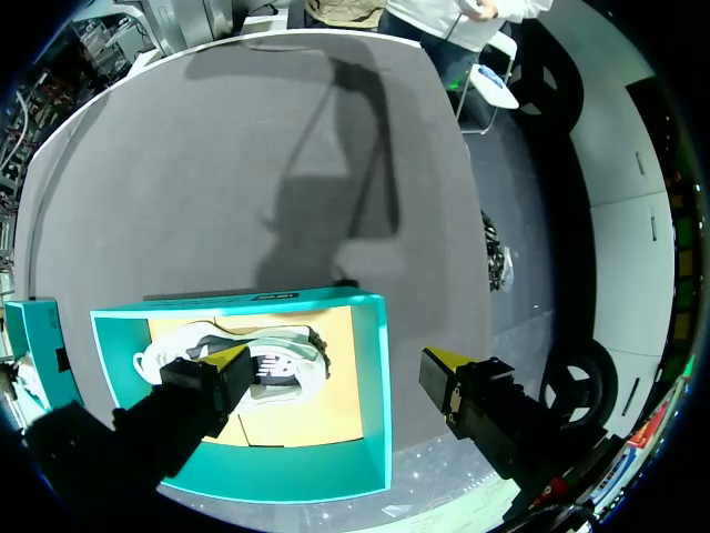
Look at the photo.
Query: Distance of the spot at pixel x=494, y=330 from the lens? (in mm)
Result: That's 1308 millimeters.
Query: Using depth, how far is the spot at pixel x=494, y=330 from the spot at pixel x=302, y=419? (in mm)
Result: I'd say 1452 millimeters.
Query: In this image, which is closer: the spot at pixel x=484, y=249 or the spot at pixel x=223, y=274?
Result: It looks like the spot at pixel x=223, y=274 is nearer.
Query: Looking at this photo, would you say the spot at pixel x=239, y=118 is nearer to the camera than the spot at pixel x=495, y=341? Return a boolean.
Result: True
